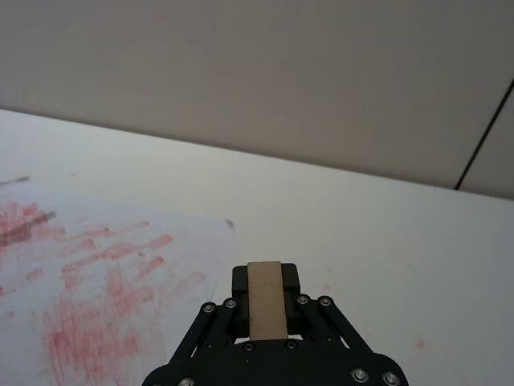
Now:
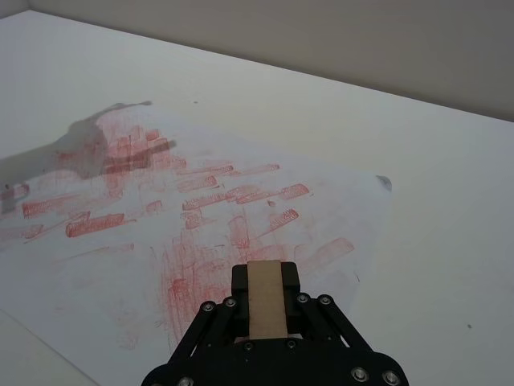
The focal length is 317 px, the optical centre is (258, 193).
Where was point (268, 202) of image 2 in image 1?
[139, 253]
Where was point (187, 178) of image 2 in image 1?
[66, 245]
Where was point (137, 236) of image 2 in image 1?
[18, 303]
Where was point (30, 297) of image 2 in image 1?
out of view
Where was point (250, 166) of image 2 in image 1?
[124, 225]
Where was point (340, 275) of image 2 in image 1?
[195, 300]
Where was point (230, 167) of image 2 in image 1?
[106, 229]
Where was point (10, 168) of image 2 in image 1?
out of view
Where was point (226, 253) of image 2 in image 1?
[102, 302]
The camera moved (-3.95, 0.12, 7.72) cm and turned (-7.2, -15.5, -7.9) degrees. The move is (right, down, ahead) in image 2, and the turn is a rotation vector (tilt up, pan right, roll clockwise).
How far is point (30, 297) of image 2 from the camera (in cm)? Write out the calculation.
Same point in image 1: out of view, so can't triangulate
Estimated depth ≈ 19.0 cm
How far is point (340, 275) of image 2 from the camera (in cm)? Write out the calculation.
Same point in image 1: (195, 300)
Lens distortion: small
Corrected for the turn = (195, 300) rotated by (7.2, 15.5, 7.9) degrees = (271, 252)
Disparity in x = 271 − 340 = -69 px
Pixels from centre = 271 − 258 = 13 px
Depth = (focal length × move right − pixels from centre × move ahead) / disparity = (317 × (-3.95) − 13 × 7.72) / (-69) = (-1252.15 − 100.36) / (-69) = -1352.51 / (-69) = 19.6 cm
